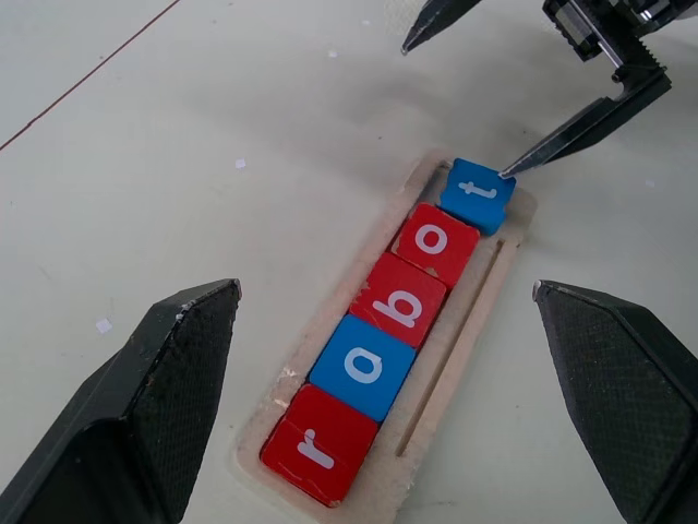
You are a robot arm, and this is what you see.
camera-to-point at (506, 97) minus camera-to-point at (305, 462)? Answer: Estimated 9.1cm.
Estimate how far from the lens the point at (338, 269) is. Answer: That's 17.9cm.
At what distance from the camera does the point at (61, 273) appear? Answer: Roughly 16.7cm.
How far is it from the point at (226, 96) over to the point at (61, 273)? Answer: About 11.2cm apart.
